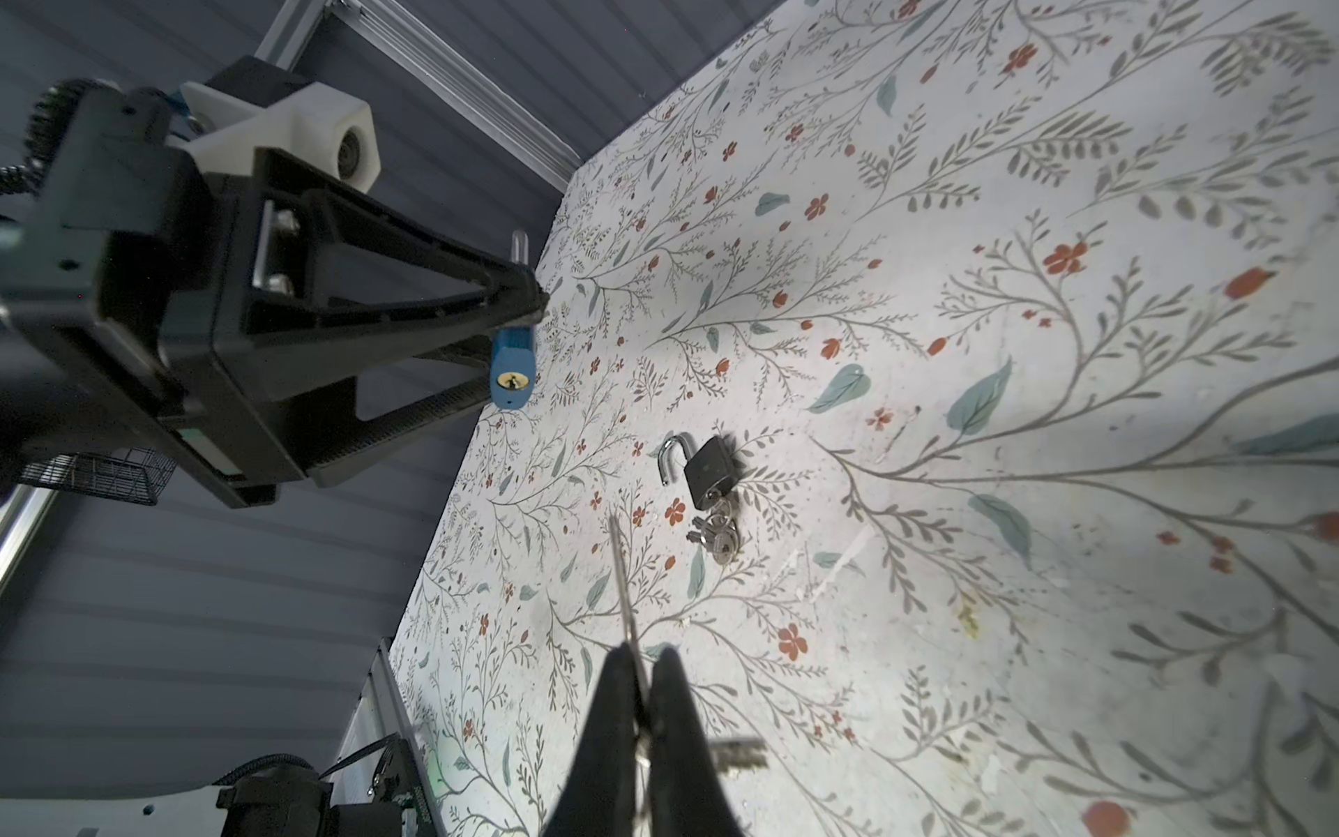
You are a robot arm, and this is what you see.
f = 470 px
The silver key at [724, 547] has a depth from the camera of 25.2 cm.
